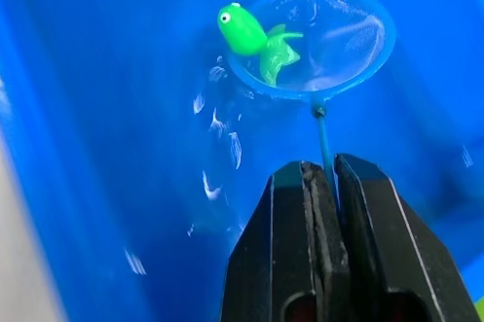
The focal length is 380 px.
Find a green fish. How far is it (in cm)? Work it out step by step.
Location: (242, 29)
Opposite edges: (227, 6), (290, 63)
Span in pixels = √((290 - 227)² + (63 - 6)²) = 85 px
Real span ≈ 3.7 cm
Distance = focal length × real span / span in pixels = 380 × 3.7 / 85 = 16.5 cm
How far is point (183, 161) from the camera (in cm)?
17.3
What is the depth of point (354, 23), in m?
0.169
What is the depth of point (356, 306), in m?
0.064
